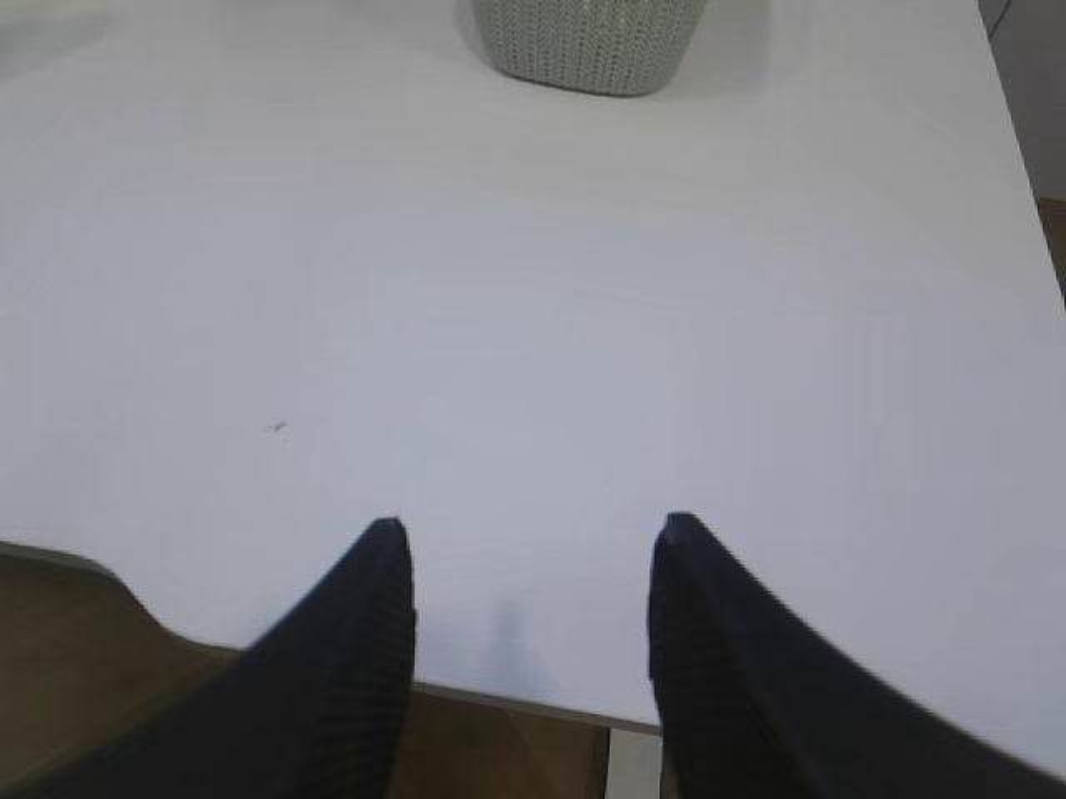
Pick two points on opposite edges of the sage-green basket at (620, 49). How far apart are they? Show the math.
Real size: about 12.5 cm
Opposite edges: (487, 48), (687, 48)
Size in the image = 687 - 487 = 200 px
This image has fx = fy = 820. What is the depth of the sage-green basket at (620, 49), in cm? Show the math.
Depth = focal length * real size / size in the image = 820 * 12.5 / 200 = 51.2 cm
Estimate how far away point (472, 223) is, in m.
0.455
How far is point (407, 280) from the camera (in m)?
0.429
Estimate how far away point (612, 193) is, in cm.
47.5
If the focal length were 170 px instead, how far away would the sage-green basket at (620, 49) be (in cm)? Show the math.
Depth = focal length * real size / size in the image = 170 * 12.5 / 200 = 10.6 cm
